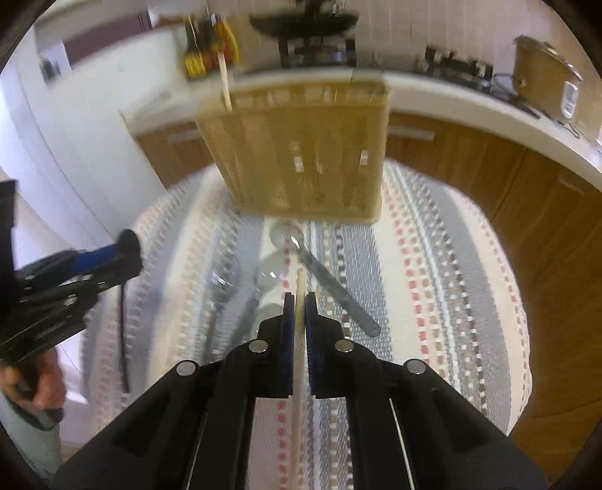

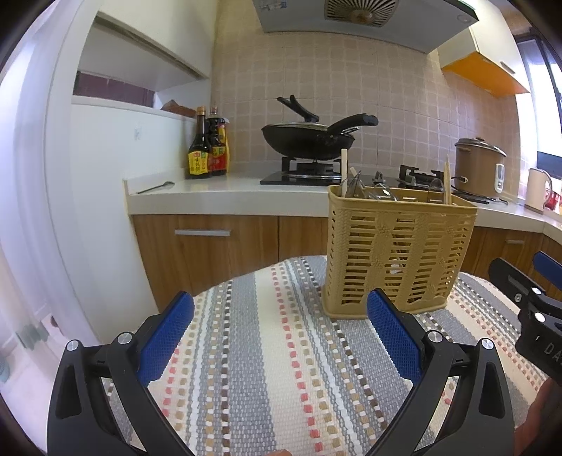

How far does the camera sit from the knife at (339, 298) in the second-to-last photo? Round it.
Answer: 20 centimetres
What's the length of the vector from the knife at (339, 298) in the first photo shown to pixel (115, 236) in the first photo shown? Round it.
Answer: 65 centimetres
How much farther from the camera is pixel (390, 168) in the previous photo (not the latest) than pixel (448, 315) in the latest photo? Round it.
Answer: 9 centimetres
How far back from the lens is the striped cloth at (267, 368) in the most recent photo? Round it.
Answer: 18 centimetres
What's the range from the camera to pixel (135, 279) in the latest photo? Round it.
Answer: 50 centimetres
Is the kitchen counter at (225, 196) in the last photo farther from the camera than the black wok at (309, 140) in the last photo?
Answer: no
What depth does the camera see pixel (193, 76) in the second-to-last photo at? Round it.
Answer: 58 centimetres
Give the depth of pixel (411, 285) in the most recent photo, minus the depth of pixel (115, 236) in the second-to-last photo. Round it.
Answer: -30 centimetres
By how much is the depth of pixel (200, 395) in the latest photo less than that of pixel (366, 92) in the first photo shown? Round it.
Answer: 5 centimetres
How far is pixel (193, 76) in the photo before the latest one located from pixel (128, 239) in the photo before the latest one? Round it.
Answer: 77 centimetres
